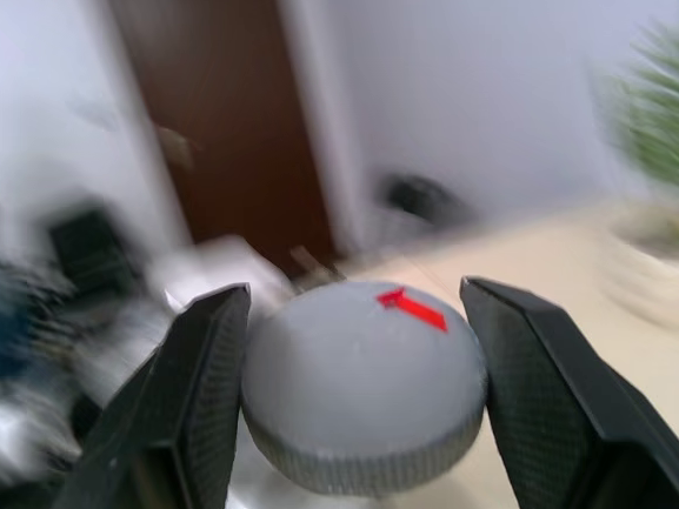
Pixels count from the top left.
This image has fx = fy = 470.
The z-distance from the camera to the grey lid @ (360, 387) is 7.9 centimeters.
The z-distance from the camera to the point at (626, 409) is 6.0 centimeters.
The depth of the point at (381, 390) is 7.8 centimeters.
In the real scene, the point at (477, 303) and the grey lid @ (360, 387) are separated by 3.1 centimeters, point to point.
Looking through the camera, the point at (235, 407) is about 8.1 centimeters away.
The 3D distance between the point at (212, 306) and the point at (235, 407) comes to 1.9 centimeters.
